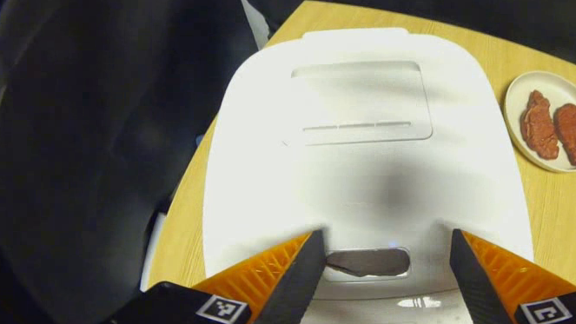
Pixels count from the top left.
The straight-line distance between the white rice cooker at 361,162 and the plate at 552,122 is 40.0 centimetres.
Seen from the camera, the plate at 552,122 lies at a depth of 29.6 centimetres.
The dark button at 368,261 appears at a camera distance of 15.7 centimetres.
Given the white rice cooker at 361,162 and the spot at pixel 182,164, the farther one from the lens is the spot at pixel 182,164.
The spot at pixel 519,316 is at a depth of 5.4 centimetres.
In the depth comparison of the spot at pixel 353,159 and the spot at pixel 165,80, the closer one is the spot at pixel 353,159.
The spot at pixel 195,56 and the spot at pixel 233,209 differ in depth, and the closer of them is the spot at pixel 233,209.
